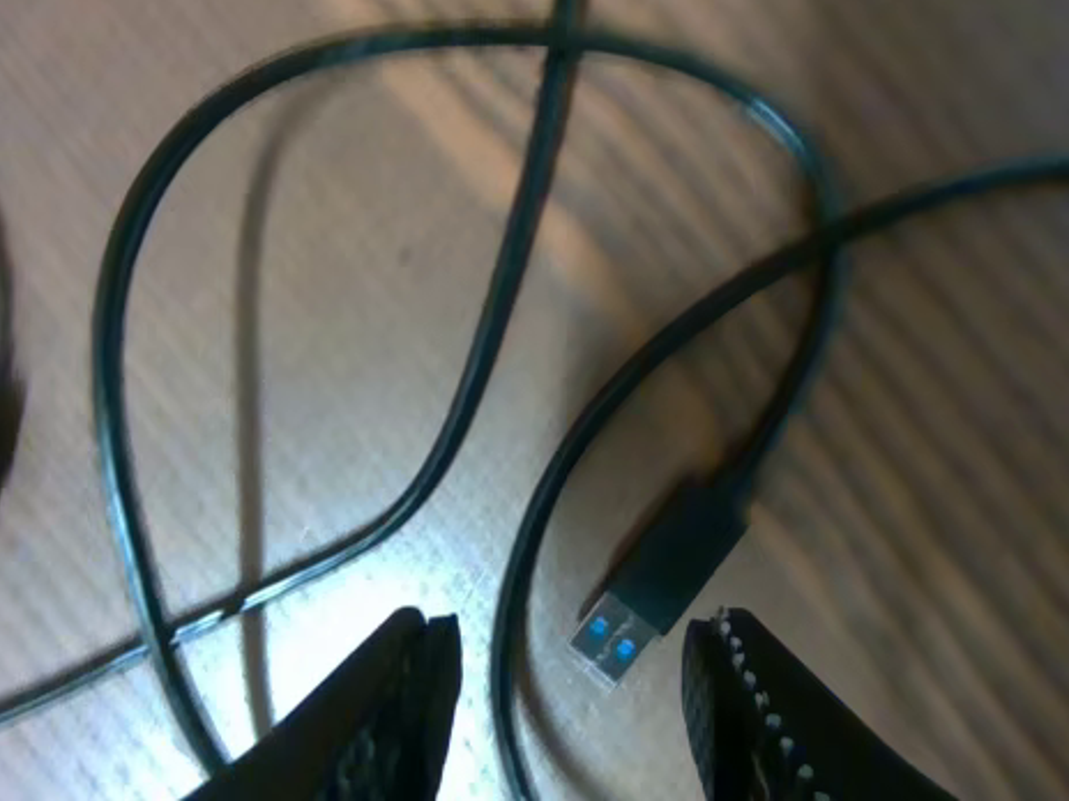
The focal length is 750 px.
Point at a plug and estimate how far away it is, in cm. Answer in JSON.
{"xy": [687, 539], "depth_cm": 14.2}
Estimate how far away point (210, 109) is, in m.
0.148
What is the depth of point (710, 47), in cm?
14.9
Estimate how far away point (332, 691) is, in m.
0.070
